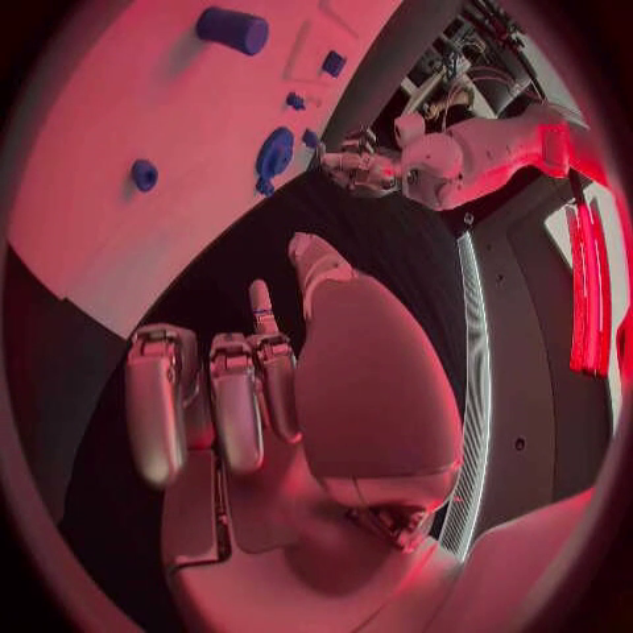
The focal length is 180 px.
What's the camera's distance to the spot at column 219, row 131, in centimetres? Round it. 10 centimetres
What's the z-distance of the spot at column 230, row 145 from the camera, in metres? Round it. 0.12 metres
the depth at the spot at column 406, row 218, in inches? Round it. 51 inches
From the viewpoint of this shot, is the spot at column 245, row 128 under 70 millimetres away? nope
